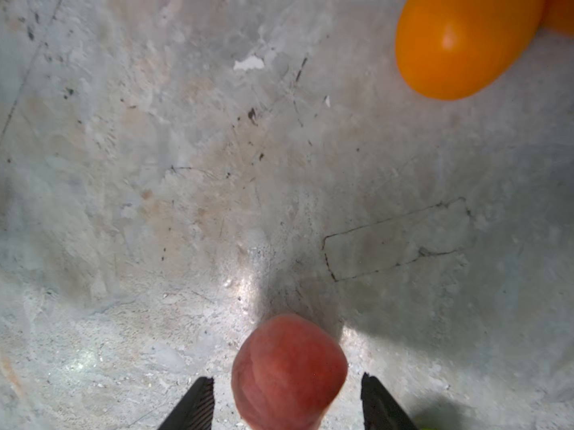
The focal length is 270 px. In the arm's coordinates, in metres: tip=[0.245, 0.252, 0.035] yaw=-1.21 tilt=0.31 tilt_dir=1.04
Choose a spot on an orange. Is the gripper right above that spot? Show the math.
Orange: pixel (460, 42)
Going straight down, the gripper lands at: (281, 392)
Error right in the image ≈ 0.045 m
Error up in the image ≈ 0.099 m
Image right, in the arm's axes = (cos(yaw), sin(yaw)) = (cos(-1.21), sin(-1.21)) = (0.353, -0.936)
Image up, in the arm's axes = (-sin(yaw), cos(yaw)) = (0.936, 0.353)
Move = error right × image right + error up × image up = 0.045 × (0.353, -0.936) + 0.099 × (0.936, 0.353) = (0.109, -0.007) m
New position = tip + move = (0.245, 0.252) + (0.109, -0.007) = (0.354, 0.245) m
Distance to move = √(0.109² + (-0.007)²) = 0.109 m
Lined up (within 0.02 m)? 0.109 ≥ 0.02, so no
